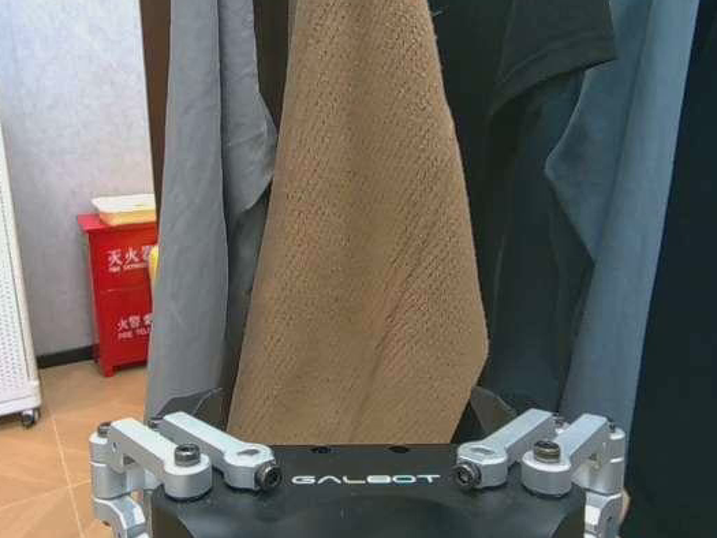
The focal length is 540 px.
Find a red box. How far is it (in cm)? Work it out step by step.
Position in the image: (119, 250)
Opposite edges: (117, 226), (134, 363)
Apparent span = √((134 − 117)² + (363 − 226)²) = 138 px
Real span ≈ 52.6 cm
Depth = focal length × real span ÷ apparent span = 540 × 52.6 ÷ 138 = 205.8 cm
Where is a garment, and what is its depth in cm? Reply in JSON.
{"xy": [365, 346], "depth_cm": 33.2}
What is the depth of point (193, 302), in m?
0.31
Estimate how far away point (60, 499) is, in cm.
134.7
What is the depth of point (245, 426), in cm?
33.6
